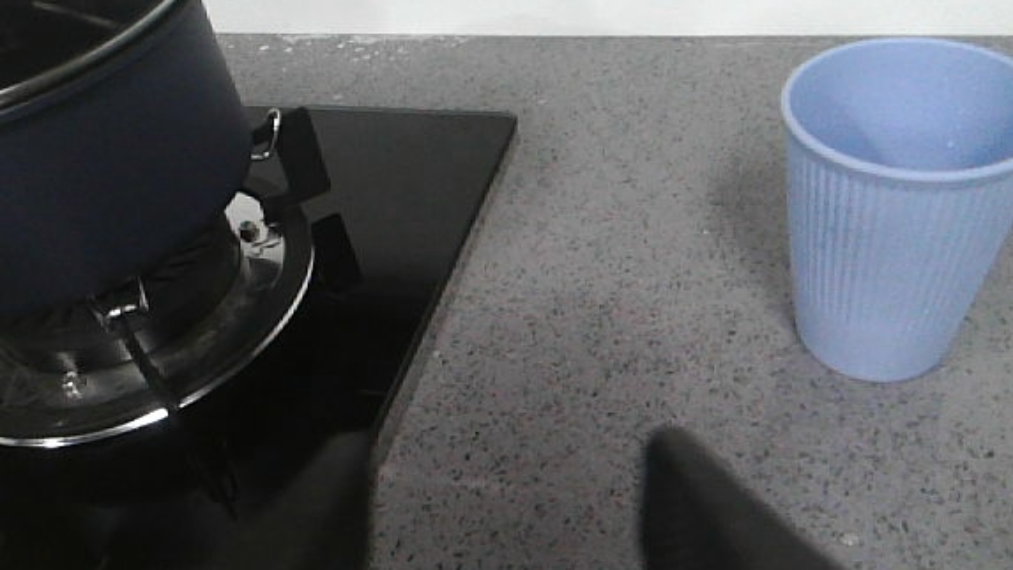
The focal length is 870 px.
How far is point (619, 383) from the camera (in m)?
0.346
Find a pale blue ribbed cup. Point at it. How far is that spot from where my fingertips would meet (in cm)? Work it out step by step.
Where the fingertips would meet: at (526, 494), depth ≈ 11.7 cm
Pale blue ribbed cup: at (916, 206), depth ≈ 25.7 cm
Forward = object depth - fingertip depth = 25.7 - 11.7 = 14.0 cm
Right of the fingertips ≈ 11.8 cm
Down from the fingertips ≈ -4.6 cm
Distance = √(forward² + right² + down²) = √(14.0² + 11.8² + (-4.6)²) = 18.9 cm
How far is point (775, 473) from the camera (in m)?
0.306
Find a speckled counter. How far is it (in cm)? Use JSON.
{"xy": [653, 206], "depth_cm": 42.8}
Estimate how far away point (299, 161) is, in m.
0.422
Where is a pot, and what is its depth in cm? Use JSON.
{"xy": [66, 188], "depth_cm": 29.0}
